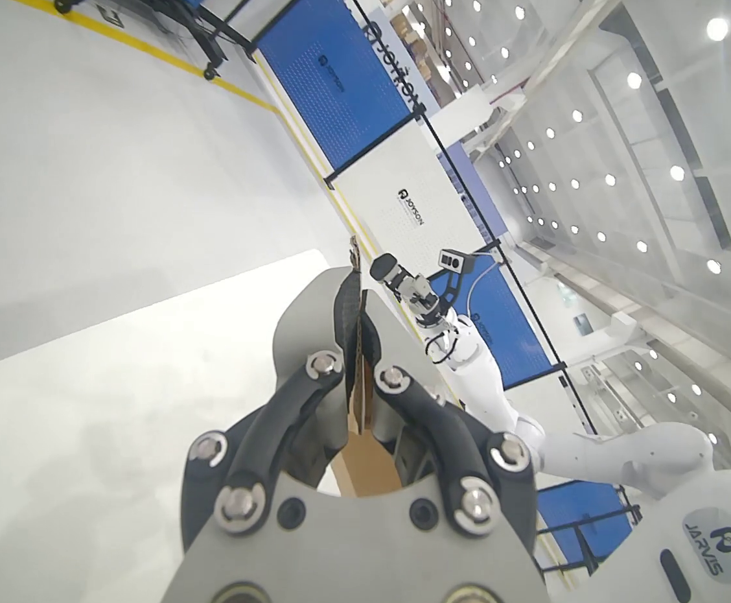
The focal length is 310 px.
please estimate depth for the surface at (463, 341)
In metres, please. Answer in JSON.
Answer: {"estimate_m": 0.591}
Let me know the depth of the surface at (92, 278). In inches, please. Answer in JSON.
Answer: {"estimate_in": 35.5}
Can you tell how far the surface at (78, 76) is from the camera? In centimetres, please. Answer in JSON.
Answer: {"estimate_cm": 113.8}
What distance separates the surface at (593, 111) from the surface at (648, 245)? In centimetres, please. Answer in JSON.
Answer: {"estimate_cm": 215.7}
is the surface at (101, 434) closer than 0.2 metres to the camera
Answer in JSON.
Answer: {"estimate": false}
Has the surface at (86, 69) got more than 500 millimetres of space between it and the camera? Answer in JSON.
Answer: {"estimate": true}
